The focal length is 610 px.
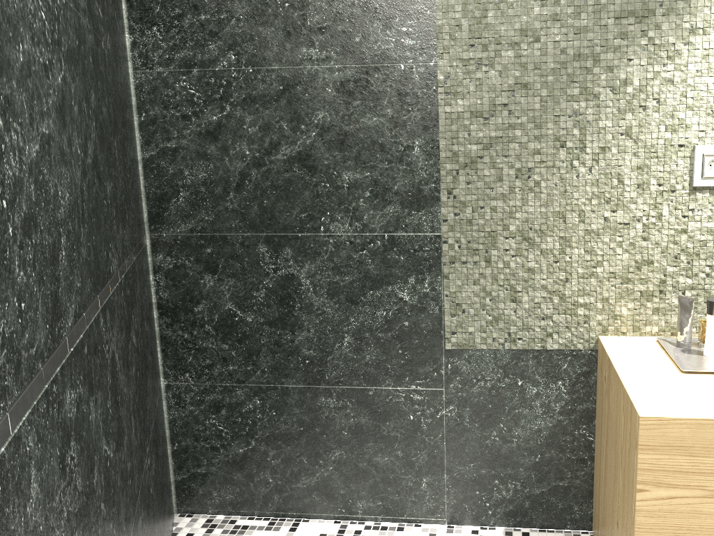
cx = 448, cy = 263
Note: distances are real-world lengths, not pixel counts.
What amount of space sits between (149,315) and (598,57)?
5.53ft

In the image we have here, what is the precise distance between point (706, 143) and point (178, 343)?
1.93 metres

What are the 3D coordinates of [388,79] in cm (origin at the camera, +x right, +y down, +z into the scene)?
(-19, -60, 197)

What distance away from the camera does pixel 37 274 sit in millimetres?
790

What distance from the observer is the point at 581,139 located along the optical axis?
1946 mm

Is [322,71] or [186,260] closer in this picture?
[322,71]

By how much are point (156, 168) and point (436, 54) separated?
3.39 ft

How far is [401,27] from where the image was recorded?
1939 millimetres

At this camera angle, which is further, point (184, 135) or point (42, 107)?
point (184, 135)

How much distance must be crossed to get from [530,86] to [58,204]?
1.40 meters

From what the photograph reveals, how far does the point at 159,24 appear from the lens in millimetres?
2006

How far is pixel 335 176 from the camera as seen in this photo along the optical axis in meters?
2.04

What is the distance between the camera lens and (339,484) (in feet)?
7.36

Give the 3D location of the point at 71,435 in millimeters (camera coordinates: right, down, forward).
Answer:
(-554, 253, 895)

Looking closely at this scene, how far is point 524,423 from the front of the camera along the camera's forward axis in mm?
2137

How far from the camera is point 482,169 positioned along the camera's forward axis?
6.53 ft

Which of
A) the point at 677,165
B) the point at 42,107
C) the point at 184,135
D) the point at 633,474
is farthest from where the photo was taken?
the point at 184,135

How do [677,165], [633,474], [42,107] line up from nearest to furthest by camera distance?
1. [42,107]
2. [633,474]
3. [677,165]

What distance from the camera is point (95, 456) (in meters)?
1.05

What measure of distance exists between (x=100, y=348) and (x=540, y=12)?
4.99ft

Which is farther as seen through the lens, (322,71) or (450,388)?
(450,388)

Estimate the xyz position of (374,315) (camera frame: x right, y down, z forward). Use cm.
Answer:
(-26, 18, 212)

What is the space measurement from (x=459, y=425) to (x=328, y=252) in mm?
761
